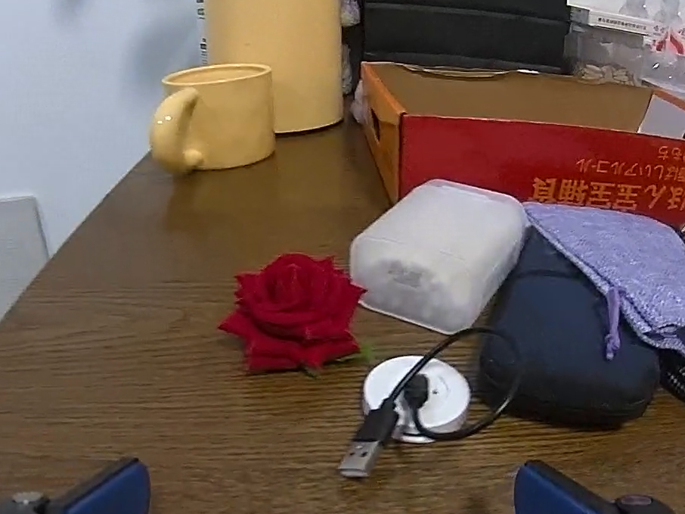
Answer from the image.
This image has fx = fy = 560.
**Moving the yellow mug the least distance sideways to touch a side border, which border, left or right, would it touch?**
left

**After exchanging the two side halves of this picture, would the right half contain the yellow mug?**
yes

